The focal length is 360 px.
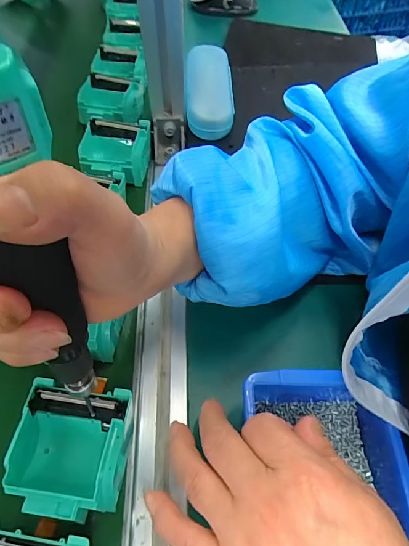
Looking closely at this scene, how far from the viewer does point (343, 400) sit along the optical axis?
0.268 m

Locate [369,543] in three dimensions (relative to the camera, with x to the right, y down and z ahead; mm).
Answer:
(73, 120, 158)

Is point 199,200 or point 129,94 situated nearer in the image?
point 199,200

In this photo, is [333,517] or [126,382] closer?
[333,517]

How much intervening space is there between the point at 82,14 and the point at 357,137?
795 mm

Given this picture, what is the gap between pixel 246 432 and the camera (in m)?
0.204

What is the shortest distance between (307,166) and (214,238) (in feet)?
0.408

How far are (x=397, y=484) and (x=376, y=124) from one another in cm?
24.8

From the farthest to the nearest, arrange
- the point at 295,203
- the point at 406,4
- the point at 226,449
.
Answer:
1. the point at 406,4
2. the point at 295,203
3. the point at 226,449

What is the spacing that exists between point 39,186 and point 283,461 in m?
0.170

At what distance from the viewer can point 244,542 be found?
172mm

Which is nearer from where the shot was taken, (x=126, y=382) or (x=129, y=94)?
(x=126, y=382)

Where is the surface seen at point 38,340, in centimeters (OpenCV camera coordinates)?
(-7.2, 2.9, 15.6)

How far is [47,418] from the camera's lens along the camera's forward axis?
0.835ft

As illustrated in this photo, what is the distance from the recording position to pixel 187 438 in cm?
22.5

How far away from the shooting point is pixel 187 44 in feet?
2.209

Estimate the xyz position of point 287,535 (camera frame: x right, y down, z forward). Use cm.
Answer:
(3.8, 12.1, 16.5)

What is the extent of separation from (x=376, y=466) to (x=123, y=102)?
47.4cm

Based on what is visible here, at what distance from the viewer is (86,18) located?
0.787 meters

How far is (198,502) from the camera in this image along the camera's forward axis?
7.49 inches

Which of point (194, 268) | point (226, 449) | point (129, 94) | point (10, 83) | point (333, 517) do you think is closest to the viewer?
point (10, 83)

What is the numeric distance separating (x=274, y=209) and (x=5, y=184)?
171mm

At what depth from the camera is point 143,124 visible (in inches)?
16.67
